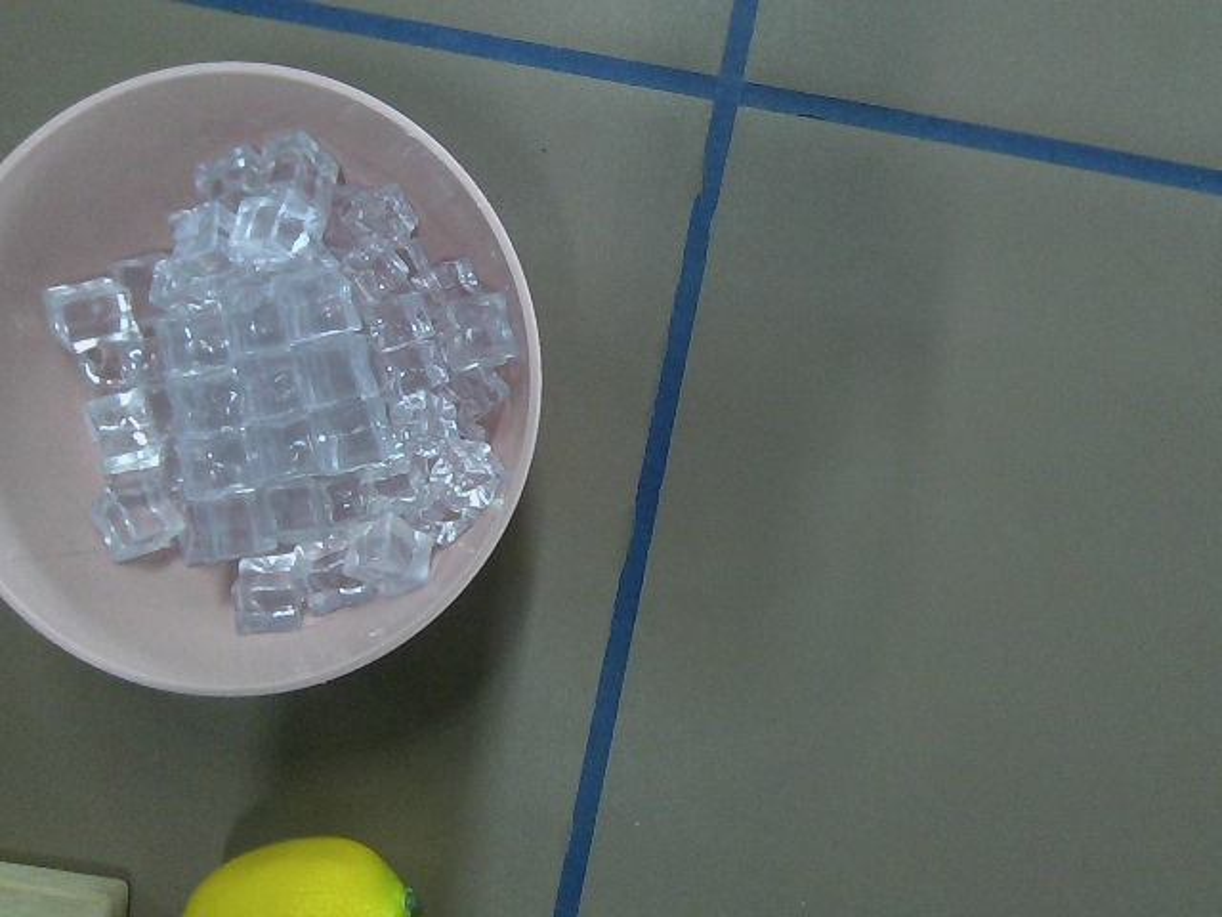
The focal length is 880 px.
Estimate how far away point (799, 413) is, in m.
0.372
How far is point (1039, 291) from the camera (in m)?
0.368
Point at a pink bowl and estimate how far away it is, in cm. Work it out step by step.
Pixel: (90, 186)
Edges: (271, 65), (271, 692)
Size in pixels = 692 - 65 = 627 px
Real size ≈ 19.9 cm
Depth = focal length · real size / size in pixels = 880 · 19.9 / 627 = 27.9 cm
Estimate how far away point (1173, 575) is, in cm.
36.9
